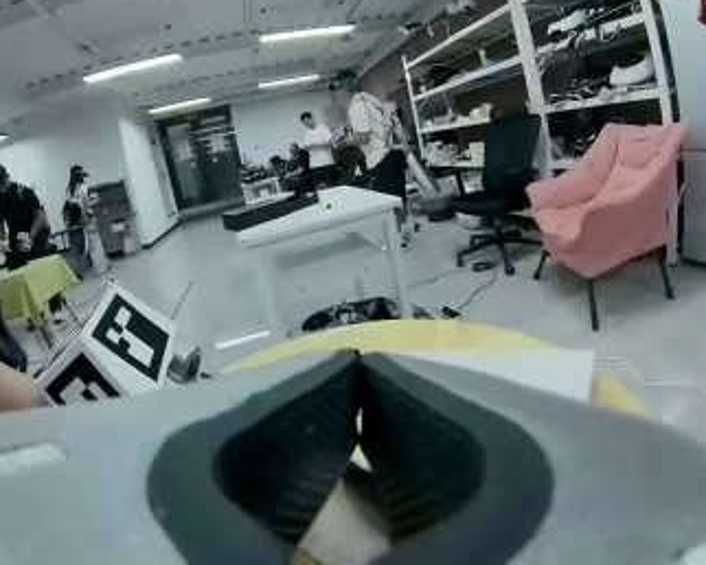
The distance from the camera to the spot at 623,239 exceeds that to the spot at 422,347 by 0.81 m.
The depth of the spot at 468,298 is 2.10 m.
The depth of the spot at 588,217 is 1.29 m.
